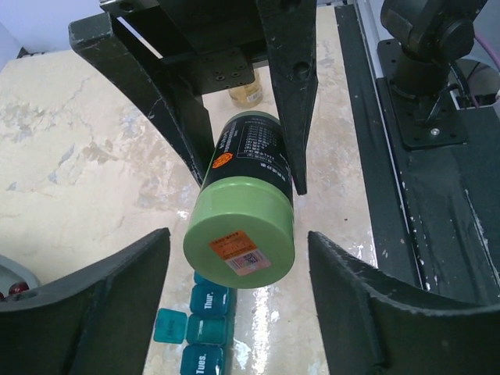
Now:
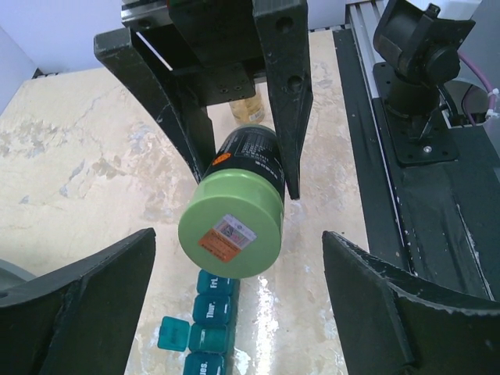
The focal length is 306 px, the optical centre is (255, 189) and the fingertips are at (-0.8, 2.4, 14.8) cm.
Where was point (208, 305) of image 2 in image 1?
[205, 295]
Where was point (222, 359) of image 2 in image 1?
[221, 351]
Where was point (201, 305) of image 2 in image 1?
[199, 296]
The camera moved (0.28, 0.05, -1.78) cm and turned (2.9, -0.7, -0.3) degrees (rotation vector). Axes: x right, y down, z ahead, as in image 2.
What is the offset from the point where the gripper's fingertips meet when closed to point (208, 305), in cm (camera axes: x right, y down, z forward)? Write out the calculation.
In image 1: (205, 295)
Lens distortion: small
Without the rotation = (205, 295) rotated by (-2.9, 0.7, 0.3) degrees = (207, 312)
Parallax in y = 312 − 305 = 7 px, too small to triangulate
Depth by eye ≈ 31.9 cm
Right of the camera = (x − centre x) × depth / focal length = (208 − 255) × 31.9 / 306 = -4.9 cm
Down from the camera = (y − centre y) × depth / focal length = (305 − 189) × 31.9 / 306 = 12.1 cm
Offset = (right, down, depth) − fingertips = (-4.9, 12.1, 31.9) − (-0.8, 2.4, 14.8) = (-4.1, 9.7, 17.1) cm
Between the fingers? no
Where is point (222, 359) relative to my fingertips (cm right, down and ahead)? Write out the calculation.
In image 1: (221, 351)
Lens distortion: small
Without the rotation = (221, 351) rotated by (-2.9, 0.7, 0.3) degrees = (223, 371)
Parallax in y = 371 − 359 = 12 px
Pixels from centre = 371 − 189 = 182 px
Depth = (focal length × move down − pixels from centre × move ahead) / parallax = (306 × 0.05 − 182 × (-1.78)) / 12 = (15.3 − (-323.96)) / 12 = 339.26 / 12 = 28.3 cm
Right of the camera = (x − centre x) × depth / focal length = (222 − 255) × 28.3 / 306 = -3.1 cm
Down from the camera = (y − centre y) × depth / focal length = (359 − 189) × 28.3 / 306 = 15.7 cm
Offset = (right, down, depth) − fingertips = (-3.1, 15.7, 28.3) − (-0.8, 2.4, 14.8) = (-2.3, 13.3, 13.5) cm
Between the fingers? no
